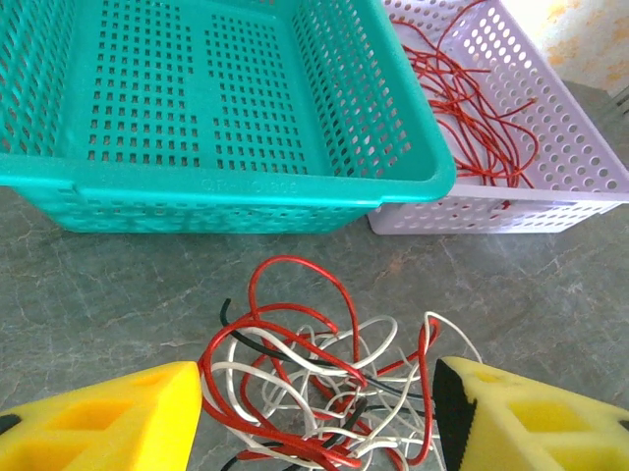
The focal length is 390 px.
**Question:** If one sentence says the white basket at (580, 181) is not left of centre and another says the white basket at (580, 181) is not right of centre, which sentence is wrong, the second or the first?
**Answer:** the second

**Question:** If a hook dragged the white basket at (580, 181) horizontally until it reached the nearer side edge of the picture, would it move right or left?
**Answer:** right

